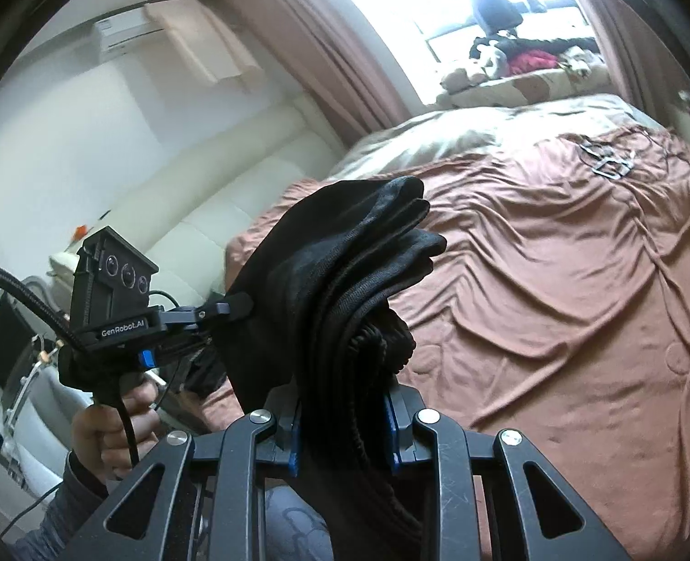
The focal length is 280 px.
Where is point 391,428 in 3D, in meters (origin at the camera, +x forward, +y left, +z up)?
(0.078, -0.014, -0.044)

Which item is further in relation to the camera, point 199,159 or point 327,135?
point 327,135

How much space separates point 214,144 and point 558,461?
1514 millimetres

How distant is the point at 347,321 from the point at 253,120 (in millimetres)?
1562

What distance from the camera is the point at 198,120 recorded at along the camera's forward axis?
109.7cm

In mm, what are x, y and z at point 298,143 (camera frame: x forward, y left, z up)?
(1468, 258, 770)

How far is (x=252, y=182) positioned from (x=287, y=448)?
1.331 metres

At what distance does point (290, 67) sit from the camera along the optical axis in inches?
54.11

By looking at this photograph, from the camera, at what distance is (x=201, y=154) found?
1.090m

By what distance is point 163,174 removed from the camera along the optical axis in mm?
967

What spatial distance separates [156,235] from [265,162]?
65.1 cm

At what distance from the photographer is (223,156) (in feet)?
3.811

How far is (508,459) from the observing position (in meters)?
0.057

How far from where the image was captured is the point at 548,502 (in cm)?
4.2

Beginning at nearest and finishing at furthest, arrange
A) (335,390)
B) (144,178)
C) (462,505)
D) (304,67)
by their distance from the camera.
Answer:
(462,505)
(335,390)
(144,178)
(304,67)

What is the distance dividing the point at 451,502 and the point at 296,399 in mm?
62

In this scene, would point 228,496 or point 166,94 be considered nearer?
point 228,496

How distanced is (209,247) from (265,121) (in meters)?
0.813

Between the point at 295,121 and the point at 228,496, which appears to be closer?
the point at 228,496

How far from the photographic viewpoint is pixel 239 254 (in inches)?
33.95

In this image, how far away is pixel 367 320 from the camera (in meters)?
0.095

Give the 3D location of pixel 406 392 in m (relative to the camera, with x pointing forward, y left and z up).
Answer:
(0.094, -0.022, -0.039)

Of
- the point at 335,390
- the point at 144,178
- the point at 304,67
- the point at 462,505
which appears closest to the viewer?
the point at 462,505
